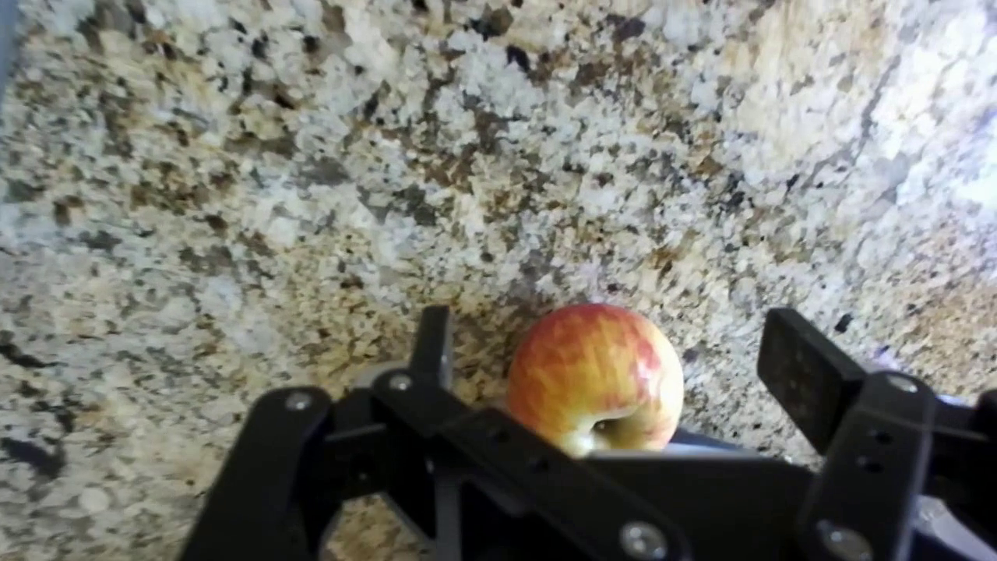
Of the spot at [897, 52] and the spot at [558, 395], the spot at [558, 395] is higher.
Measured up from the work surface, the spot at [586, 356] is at 2 in.
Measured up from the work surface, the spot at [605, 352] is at 2 in.
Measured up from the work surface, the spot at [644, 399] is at 3 in.
